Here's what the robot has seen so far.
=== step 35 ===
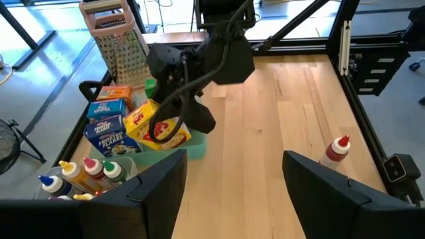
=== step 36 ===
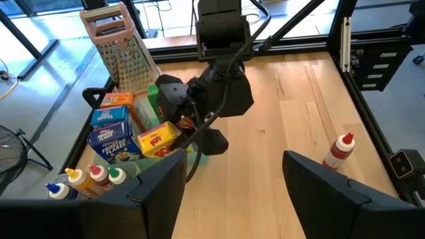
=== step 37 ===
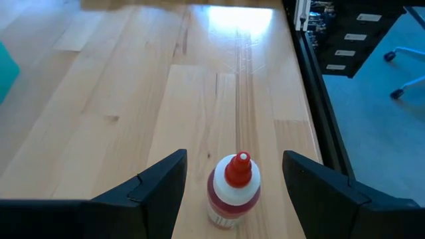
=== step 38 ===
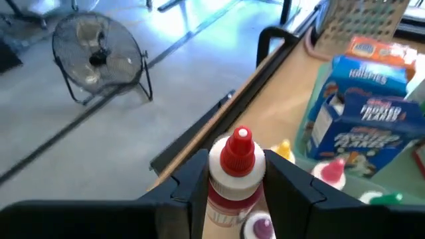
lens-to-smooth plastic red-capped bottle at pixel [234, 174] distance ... 9cm
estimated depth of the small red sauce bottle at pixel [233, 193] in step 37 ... 12cm
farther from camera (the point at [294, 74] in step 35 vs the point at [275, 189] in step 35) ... The point at [294, 74] in step 35
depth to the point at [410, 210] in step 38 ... 3cm
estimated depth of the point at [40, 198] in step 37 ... 20cm
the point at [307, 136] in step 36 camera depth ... 51cm
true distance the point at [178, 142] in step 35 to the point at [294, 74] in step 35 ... 43cm
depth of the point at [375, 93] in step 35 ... 80cm
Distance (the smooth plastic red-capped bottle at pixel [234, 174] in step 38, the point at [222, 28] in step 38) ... 227cm
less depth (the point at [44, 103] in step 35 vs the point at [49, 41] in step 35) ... The point at [44, 103] in step 35
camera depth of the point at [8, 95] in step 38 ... 168cm
